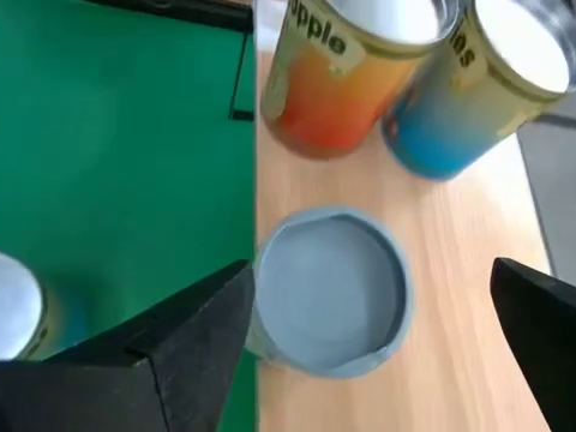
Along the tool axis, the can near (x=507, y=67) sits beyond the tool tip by 6.2 cm.
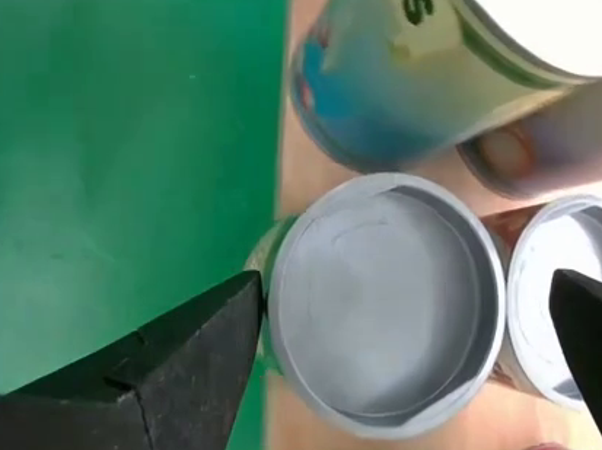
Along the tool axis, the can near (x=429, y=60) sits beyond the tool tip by 0.7 cm.
